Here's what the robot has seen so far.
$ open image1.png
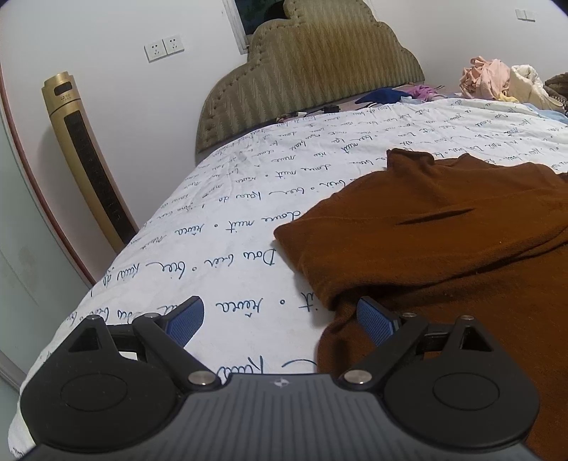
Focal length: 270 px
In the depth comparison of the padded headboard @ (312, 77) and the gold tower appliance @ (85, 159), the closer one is the gold tower appliance.
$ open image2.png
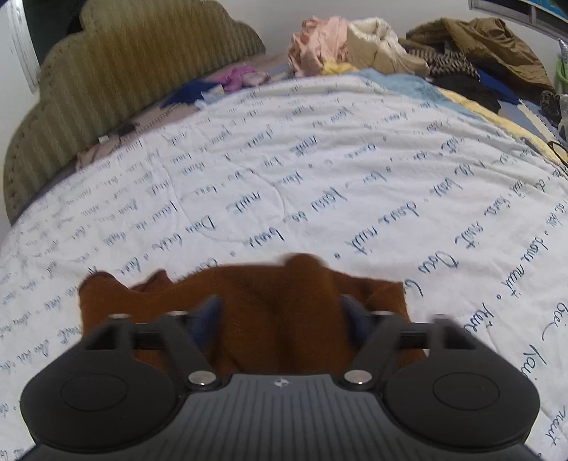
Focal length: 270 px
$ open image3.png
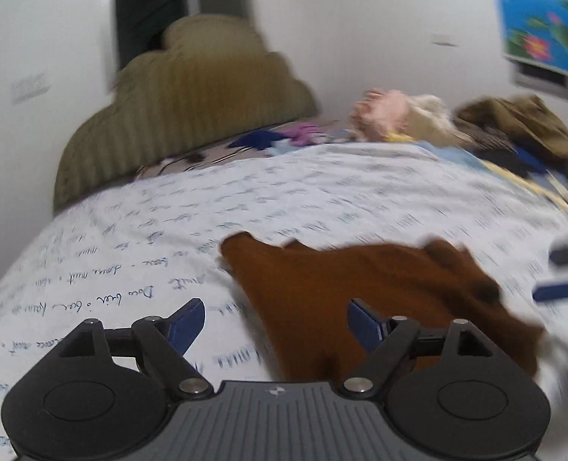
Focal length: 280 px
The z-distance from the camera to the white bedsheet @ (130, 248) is 39cm.
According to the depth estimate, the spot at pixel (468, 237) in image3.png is 35cm from the camera.
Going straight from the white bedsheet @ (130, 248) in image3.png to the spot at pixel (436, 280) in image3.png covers 41cm.
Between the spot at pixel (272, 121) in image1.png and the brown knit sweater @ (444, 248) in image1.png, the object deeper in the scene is the spot at pixel (272, 121) in image1.png.
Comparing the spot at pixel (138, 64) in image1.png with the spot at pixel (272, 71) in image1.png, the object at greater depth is the spot at pixel (272, 71) in image1.png.
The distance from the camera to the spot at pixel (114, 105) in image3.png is 96cm.
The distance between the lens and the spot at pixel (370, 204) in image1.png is 29cm.
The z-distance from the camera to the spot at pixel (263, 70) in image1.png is 112cm.
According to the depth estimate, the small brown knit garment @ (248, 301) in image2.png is 18cm from the camera.
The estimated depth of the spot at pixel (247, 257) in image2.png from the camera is 25cm.
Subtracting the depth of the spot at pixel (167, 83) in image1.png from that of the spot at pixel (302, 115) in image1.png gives 25cm.
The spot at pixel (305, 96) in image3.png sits 211cm from the camera.
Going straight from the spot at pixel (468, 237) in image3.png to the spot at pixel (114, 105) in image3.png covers 128cm.
